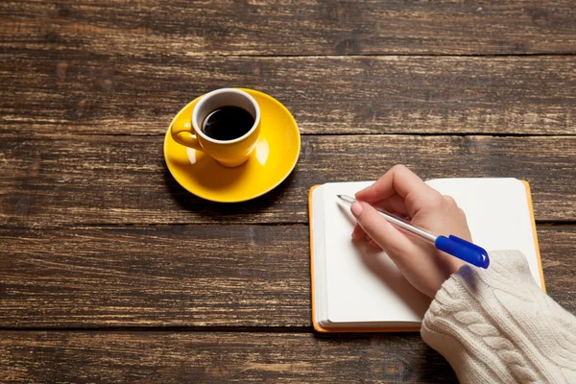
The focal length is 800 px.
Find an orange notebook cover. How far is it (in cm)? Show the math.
Pixel: (404, 328)
Edge pixels: (312, 290), (535, 232)
Size in the image = sqrt((535 - 312)^2 + (290 - 232)^2) = 230 px
Actual size: about 20.8 cm
Distance = focal length * actual size / size in the image = 800 * 20.8 / 230 = 72.3 cm
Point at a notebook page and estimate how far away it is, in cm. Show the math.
Pixel: (358, 274)
Edge pixels: (322, 186), (390, 321)
Size in the image = sqrt((390 - 322)^2 + (321 - 186)^2) = 151 px
Actual size: about 13.5 cm
Distance = focal length * actual size / size in the image = 800 * 13.5 / 151 = 71.5 cm
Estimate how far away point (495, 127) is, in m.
0.811
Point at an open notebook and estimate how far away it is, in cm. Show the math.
Pixel: (388, 286)
Edge pixels: (313, 286), (530, 207)
Size in the image = sqrt((530 - 313)^2 + (286 - 207)^2) = 231 px
Actual size: about 21.1 cm
Distance = focal length * actual size / size in the image = 800 * 21.1 / 231 = 73.1 cm
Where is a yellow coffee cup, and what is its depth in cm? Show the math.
Pixel: (226, 123)
Edge pixels: (171, 133), (259, 120)
Size in the image = sqrt((259 - 171)^2 + (133 - 120)^2) = 89 px
Actual size: about 8.4 cm
Distance = focal length * actual size / size in the image = 800 * 8.4 / 89 = 75.5 cm
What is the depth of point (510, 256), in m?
0.685
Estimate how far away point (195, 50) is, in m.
0.850
